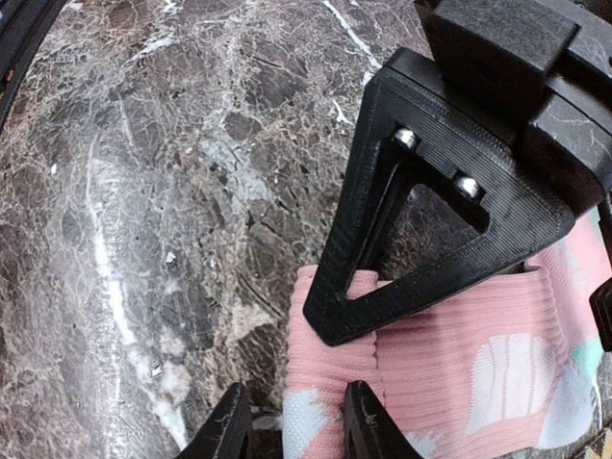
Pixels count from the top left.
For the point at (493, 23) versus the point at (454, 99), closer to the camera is the point at (493, 23).
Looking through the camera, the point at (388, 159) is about 9.0 cm away.
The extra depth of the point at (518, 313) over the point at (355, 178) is 3.5 cm.
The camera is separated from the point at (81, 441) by 8.1 cm.
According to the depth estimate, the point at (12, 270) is 9.5 cm from the camera.
